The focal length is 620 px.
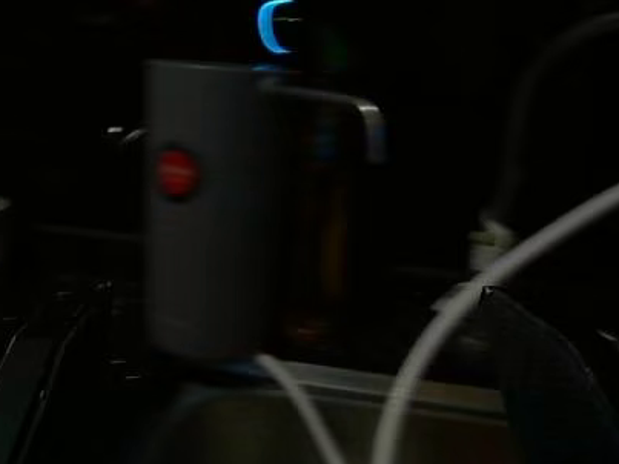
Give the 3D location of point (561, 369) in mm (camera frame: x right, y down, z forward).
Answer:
(34, 19, 88)

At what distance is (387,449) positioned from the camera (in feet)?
1.360

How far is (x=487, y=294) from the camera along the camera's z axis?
106mm

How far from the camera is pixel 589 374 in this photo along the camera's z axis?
0.276 ft

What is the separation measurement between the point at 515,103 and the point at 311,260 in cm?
21.1

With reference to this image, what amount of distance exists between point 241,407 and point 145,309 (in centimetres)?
14.1

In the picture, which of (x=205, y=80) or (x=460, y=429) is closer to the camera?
(x=205, y=80)

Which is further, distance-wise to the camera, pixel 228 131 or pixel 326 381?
pixel 326 381

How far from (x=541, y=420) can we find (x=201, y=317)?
0.434m

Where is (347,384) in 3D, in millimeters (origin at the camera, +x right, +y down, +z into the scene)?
(31, 129, 535)

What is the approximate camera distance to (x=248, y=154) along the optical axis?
46.4 cm

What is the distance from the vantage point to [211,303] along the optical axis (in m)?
0.501

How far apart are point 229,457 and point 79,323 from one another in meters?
0.465

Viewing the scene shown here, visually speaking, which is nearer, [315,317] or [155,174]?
[155,174]

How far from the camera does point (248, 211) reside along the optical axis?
0.482 metres

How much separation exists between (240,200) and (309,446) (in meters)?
0.218

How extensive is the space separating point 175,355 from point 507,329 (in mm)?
451

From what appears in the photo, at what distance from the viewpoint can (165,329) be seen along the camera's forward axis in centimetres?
51.5

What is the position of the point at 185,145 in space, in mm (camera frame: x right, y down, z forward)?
(-94, -66, 458)

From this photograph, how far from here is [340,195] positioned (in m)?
0.538

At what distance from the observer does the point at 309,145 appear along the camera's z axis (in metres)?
0.516
